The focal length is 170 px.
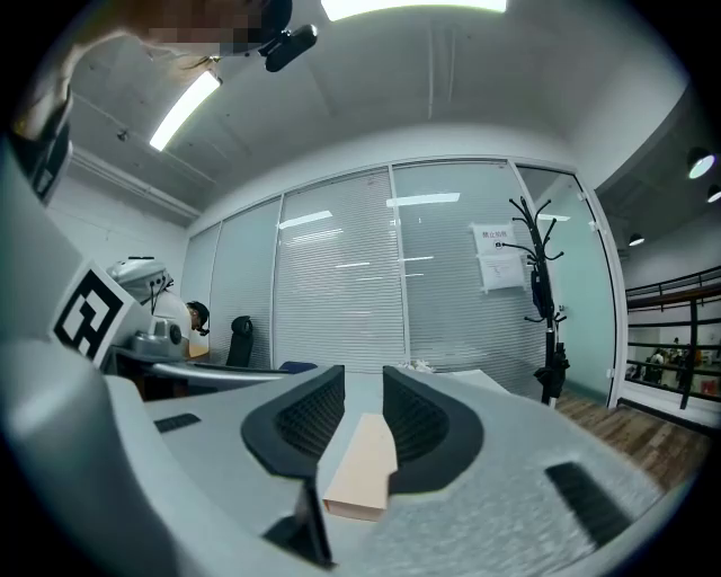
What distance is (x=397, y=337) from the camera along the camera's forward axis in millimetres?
1054

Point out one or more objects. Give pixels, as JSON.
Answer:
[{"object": "folder", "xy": [364, 462]}]

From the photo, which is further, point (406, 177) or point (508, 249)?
point (406, 177)

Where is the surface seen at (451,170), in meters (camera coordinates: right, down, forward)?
(0.723, -0.916, 1.133)

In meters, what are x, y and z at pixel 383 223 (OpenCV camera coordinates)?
(0.161, -0.445, 1.212)

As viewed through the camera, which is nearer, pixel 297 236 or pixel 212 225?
pixel 297 236

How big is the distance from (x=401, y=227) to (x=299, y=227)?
2.904 feet

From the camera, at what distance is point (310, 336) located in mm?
1212

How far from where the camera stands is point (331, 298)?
121.9 centimetres

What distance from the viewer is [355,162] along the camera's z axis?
1387 mm

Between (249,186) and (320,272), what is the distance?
171.8 cm

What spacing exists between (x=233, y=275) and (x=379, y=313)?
1570 mm

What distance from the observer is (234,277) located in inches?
60.86

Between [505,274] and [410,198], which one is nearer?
[505,274]

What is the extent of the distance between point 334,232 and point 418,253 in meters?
0.668

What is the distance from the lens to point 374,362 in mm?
1062

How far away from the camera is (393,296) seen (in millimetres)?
1105

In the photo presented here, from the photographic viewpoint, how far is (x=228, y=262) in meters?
1.627
